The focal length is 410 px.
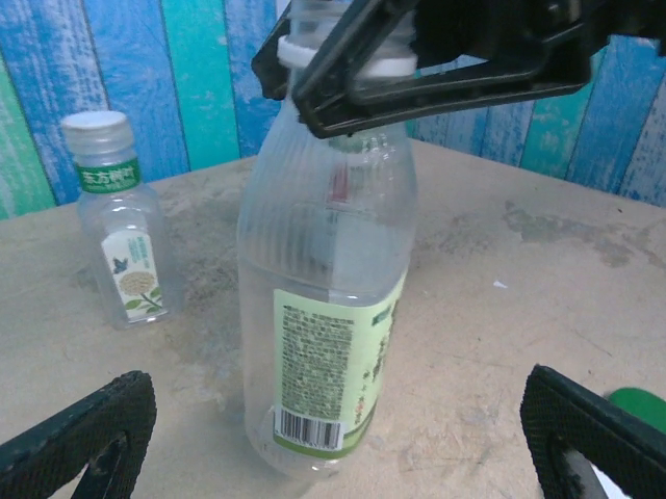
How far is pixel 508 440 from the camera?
25.1 cm

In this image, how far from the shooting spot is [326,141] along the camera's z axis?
0.406 ft

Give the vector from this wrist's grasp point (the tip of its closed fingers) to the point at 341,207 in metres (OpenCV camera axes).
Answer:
(0.001, -0.046, 0.029)

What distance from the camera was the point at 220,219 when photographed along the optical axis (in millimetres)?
492

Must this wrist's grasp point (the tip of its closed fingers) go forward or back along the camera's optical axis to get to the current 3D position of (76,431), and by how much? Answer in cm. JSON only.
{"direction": "back", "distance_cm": 2.6}

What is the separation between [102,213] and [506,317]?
1.076 ft

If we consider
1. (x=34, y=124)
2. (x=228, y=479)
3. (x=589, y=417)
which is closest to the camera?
(x=589, y=417)

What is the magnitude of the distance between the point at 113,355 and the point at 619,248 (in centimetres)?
51.9

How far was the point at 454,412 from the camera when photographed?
0.268m

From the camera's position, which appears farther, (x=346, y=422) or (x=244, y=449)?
(x=244, y=449)

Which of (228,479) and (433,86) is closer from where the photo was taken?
(433,86)

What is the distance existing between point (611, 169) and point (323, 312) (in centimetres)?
68.9

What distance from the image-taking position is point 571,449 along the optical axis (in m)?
0.081

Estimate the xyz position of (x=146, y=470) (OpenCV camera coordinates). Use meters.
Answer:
(-0.108, 0.126, 0.229)

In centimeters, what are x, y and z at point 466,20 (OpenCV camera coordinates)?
(4.7, -8.1, 14.2)

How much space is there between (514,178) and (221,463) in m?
0.586

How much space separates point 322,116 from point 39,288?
381 millimetres

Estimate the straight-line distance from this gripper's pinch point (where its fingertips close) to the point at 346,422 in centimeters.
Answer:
7.8

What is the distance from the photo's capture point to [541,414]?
87 mm

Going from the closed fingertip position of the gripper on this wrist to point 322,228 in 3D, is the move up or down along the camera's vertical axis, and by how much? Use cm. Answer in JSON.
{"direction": "up", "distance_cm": 4.0}

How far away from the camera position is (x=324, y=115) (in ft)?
0.350

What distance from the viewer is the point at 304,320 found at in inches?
5.51

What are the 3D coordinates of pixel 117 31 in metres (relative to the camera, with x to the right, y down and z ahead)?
(-0.276, -0.277, 0.508)

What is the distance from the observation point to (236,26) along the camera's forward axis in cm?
61.5

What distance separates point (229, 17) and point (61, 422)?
0.662 meters

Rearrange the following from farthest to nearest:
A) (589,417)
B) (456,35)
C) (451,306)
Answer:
1. (451,306)
2. (456,35)
3. (589,417)

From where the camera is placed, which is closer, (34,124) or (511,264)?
(511,264)
